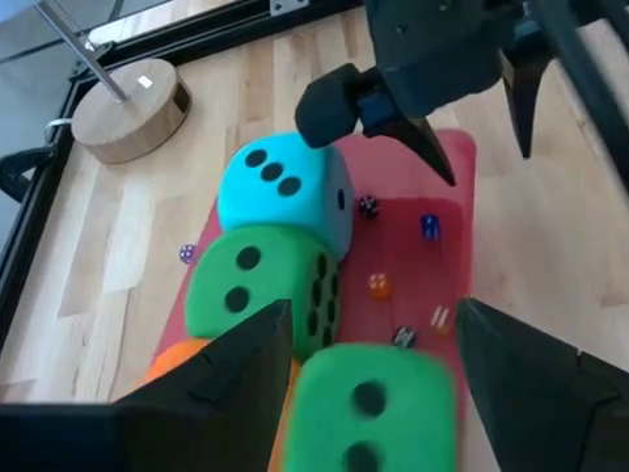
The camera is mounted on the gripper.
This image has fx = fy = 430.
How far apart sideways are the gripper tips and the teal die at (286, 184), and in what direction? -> left: 4.4 cm
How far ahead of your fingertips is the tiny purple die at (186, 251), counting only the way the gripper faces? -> about 24.9 cm
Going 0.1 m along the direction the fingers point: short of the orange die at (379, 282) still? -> yep
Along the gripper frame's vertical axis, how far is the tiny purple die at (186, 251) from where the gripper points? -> down: 8.1 cm
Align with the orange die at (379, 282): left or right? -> right
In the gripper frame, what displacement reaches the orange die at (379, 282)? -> right: 2.0 cm, down: 8.2 cm and forward: 18.9 cm
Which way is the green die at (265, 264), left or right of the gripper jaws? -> left
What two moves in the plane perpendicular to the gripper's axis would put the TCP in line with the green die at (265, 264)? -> left: 5.3 cm and down: 4.3 cm
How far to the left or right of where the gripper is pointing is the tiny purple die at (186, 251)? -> left: 14.3 cm
